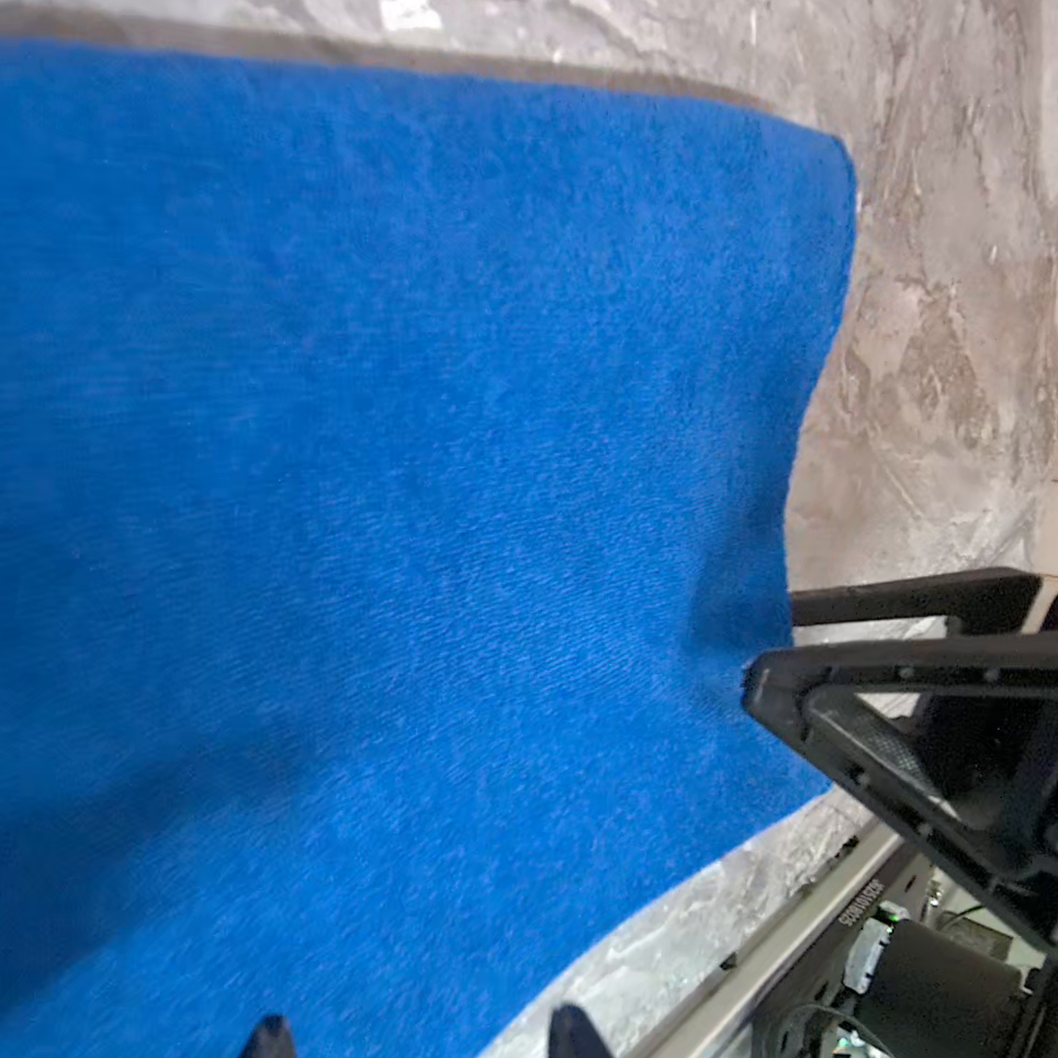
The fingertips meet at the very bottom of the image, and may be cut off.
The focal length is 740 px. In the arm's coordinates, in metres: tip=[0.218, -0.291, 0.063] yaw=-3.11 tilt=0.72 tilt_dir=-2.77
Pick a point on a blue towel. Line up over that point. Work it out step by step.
Blue towel: at (86, 485)
Spot straight below the gripper: (258, 906)
Offset right in the image ≈ -0.021 m
Offset up in the image ≈ 0.066 m
Image right, in the arm's axes = (cos(yaw), sin(yaw)) = (cos(-3.11), sin(-3.11)) = (-1.000, -0.032)
Image up, in the arm's axes = (-sin(yaw), cos(yaw)) = (0.032, -1.000)
Move = offset right × image right + offset up × image up = -0.021 × (-1.000, -0.032) + 0.066 × (0.032, -1.000) = (0.023, -0.065) m
New position = tip + move = (0.218, -0.291) + (0.023, -0.065) = (0.241, -0.356) m
Distance to move = √(0.023² + (-0.065)²) = 0.069 m
Lined up to begin with (within 0.02 m)? 0.069 ≥ 0.02, so no
